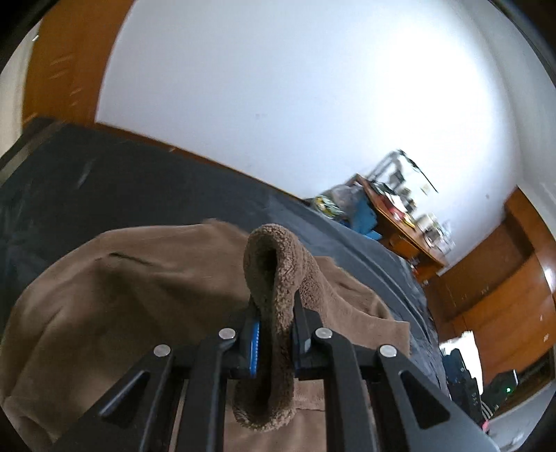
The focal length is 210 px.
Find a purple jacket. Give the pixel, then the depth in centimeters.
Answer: no purple jacket visible
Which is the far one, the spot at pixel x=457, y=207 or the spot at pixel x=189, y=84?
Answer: spot at pixel x=457, y=207
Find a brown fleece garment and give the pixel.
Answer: x=139, y=296
